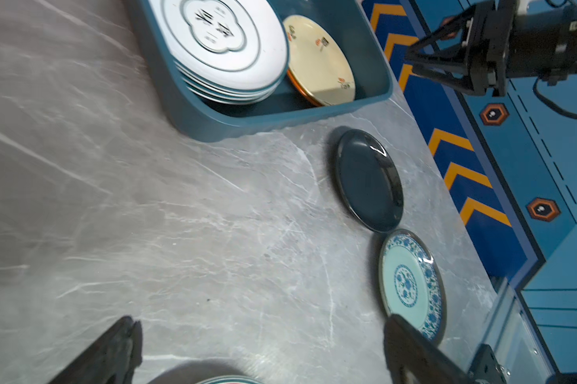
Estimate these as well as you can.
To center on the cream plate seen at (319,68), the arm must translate right.
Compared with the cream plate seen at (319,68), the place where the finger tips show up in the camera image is lower.
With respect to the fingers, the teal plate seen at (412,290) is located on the right.
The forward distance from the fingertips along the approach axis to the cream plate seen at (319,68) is 38.9 centimeters.
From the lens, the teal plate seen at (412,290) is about 39.5 centimeters away.
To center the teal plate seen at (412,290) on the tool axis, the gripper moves 22.7 centimeters to the right and 22.7 centimeters down.
